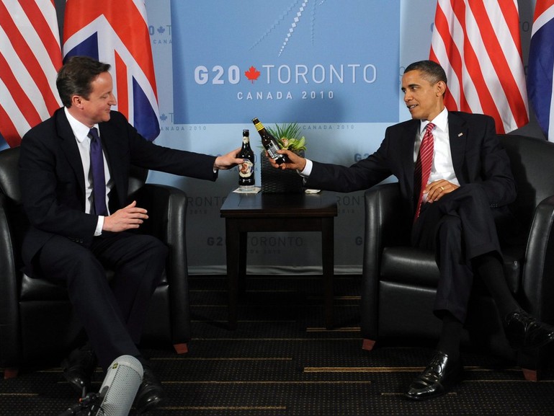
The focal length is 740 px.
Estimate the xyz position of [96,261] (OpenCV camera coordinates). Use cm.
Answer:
(-67, 20, 276)

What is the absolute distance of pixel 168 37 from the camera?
13.9ft

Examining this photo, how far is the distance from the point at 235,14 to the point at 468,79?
1.34m

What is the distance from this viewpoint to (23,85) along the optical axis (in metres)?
3.93

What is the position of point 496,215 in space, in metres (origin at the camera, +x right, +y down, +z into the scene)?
(0.92, 0.03, 3.13)

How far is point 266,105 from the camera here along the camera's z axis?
4274 mm

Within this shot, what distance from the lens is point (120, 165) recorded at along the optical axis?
3.17 meters

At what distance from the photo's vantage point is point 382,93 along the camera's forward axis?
424 cm

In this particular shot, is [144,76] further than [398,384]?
Yes

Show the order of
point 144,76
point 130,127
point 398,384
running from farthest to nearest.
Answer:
1. point 144,76
2. point 130,127
3. point 398,384

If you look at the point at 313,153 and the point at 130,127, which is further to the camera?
the point at 313,153

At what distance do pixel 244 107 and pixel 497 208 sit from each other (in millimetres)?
1688

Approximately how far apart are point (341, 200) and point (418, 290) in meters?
1.41

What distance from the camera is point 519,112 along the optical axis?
3883 mm

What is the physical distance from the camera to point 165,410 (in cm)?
266

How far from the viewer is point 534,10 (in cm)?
392

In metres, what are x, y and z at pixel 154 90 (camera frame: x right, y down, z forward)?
(-0.67, -0.64, 4.07)

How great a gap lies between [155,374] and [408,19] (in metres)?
2.46

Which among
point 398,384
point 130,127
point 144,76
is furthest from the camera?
point 144,76

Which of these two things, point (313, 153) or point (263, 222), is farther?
point (313, 153)

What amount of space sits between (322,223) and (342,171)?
0.29 m

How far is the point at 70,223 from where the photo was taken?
288 cm

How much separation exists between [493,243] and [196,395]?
1.26 meters
